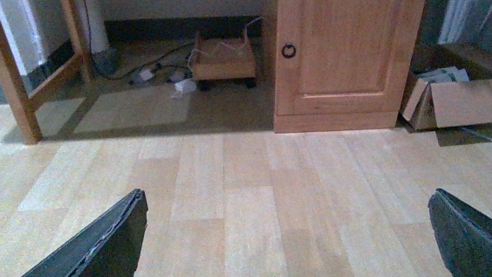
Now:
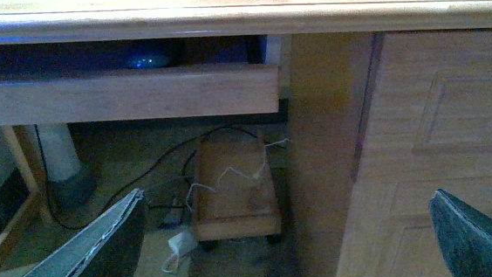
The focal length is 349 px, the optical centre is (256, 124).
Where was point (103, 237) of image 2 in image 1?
on the gripper
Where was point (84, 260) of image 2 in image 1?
on the gripper
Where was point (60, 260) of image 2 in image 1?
on the gripper
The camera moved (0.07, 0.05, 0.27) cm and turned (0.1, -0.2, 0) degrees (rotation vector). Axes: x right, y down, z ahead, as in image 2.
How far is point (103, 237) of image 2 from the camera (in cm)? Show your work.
Same point in image 1: it moves with the camera, so can't triangulate
Depth by eye ≈ 7.7 cm
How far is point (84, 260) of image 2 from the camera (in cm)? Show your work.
Same point in image 1: it moves with the camera, so can't triangulate
Depth by eye ≈ 7.0 cm
